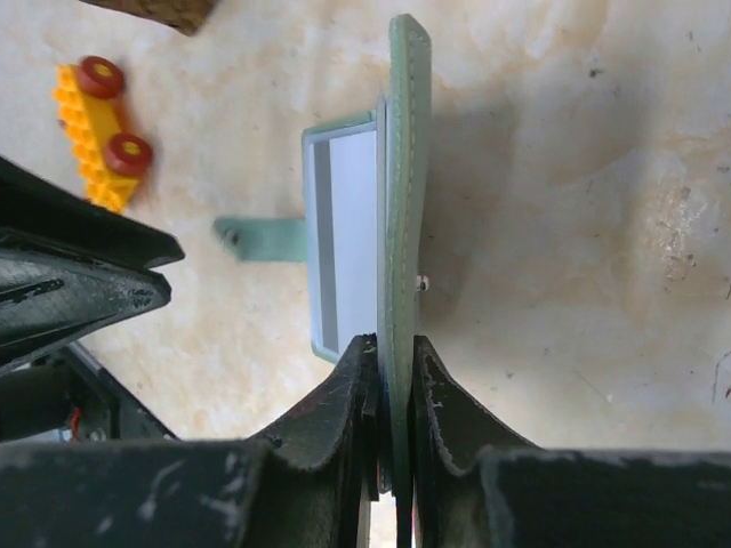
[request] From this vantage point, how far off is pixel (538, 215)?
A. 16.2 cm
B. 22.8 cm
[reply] A
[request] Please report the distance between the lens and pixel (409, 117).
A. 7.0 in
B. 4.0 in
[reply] B
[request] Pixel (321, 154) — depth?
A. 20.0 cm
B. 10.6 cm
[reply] A
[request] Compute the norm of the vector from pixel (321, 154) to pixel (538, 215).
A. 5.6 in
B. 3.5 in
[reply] B
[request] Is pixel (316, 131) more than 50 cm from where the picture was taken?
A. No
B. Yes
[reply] A
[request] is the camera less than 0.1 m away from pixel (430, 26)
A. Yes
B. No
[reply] B
